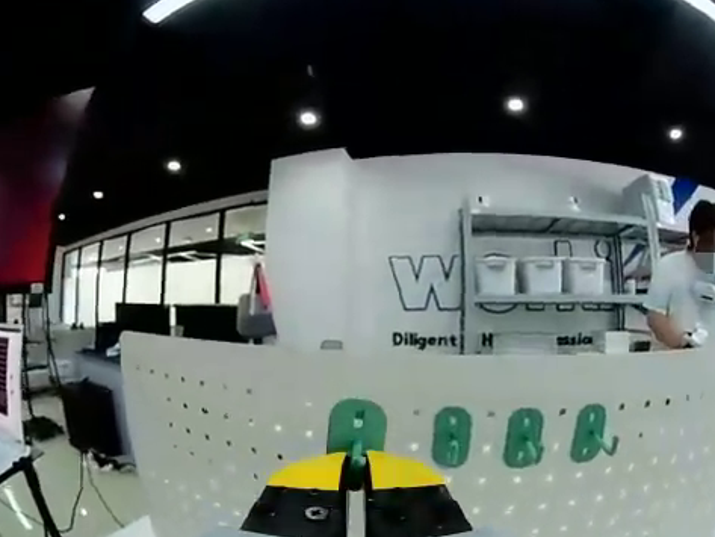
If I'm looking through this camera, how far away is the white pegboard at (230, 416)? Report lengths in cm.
22.9
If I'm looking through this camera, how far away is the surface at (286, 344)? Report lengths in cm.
257.9
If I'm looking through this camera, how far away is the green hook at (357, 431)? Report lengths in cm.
11.9
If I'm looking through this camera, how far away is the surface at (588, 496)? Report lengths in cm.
14.5
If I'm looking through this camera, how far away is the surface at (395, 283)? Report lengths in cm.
265.3
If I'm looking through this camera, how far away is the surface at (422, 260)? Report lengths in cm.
262.8
